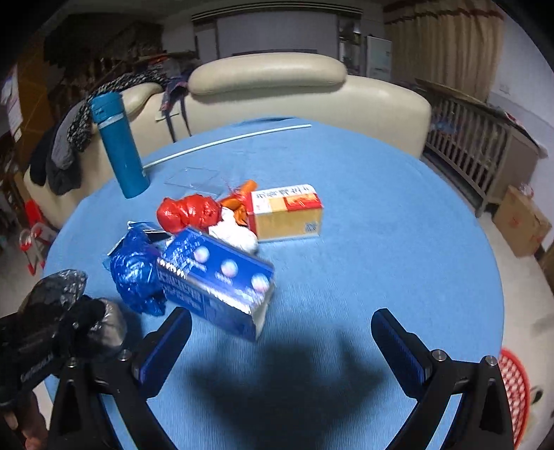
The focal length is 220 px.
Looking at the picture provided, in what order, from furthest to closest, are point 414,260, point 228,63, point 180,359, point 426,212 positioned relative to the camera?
point 228,63
point 426,212
point 414,260
point 180,359

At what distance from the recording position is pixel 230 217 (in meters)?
0.236

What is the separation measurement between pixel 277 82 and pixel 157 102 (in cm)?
44.9

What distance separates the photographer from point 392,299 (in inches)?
7.30

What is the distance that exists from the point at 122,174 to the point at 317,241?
14.96 inches

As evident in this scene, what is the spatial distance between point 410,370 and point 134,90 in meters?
1.008

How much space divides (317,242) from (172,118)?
2.377 feet

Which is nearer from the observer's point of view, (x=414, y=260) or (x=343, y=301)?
(x=343, y=301)

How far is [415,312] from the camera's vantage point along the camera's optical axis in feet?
0.558

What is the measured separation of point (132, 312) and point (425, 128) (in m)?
0.965

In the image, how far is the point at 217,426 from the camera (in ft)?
0.348

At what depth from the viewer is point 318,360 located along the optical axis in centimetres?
14.9

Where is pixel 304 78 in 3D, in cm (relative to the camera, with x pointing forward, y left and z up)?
(55.4, -8.2, 45.4)

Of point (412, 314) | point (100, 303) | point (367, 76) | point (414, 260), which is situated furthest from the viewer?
point (367, 76)

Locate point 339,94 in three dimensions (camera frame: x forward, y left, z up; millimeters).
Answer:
(594, -200, 433)

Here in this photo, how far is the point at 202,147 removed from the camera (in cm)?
52.0

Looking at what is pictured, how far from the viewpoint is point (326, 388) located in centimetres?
13.0

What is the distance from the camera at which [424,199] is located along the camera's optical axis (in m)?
0.316

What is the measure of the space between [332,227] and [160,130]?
742 mm

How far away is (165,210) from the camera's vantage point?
0.217 m

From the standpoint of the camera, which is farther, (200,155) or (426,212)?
(200,155)

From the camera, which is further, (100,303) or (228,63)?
(228,63)

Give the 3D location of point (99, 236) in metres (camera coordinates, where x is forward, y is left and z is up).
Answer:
(0.283, 0.310, -0.012)
